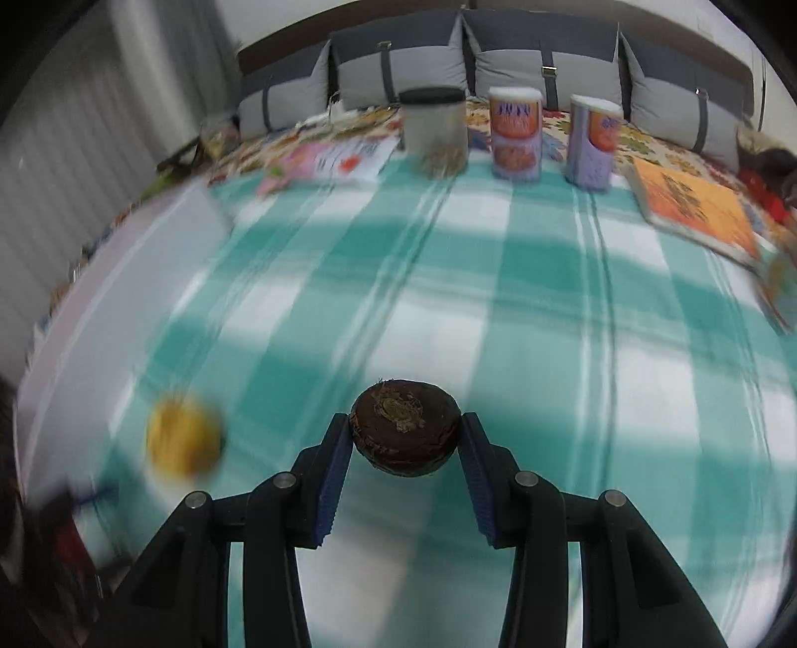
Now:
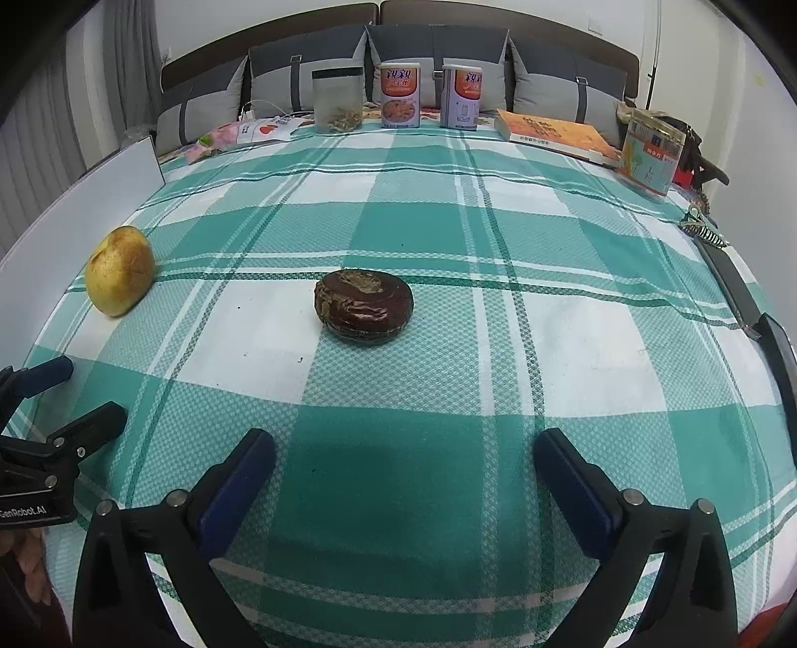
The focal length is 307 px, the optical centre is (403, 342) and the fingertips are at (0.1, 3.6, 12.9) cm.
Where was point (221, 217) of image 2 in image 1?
[286, 367]
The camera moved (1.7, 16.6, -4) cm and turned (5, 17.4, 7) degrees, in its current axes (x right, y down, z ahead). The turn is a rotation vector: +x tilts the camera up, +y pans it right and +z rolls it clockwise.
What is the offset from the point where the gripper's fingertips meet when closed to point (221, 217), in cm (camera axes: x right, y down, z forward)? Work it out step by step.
Match in image 1: (286, 367)
Lens distortion: too large to triangulate
Estimated depth ~ 23.2 cm
Right of the camera ~ -16.9 cm
Down from the camera ~ -11.7 cm
From the fingertips = (right, down, depth) - fingertips = (-16.9, -11.7, 23.2) - (0.1, 3.6, 12.9) = (-17.0, -15.3, 10.3) cm
Is that point where the fingertips would close? no
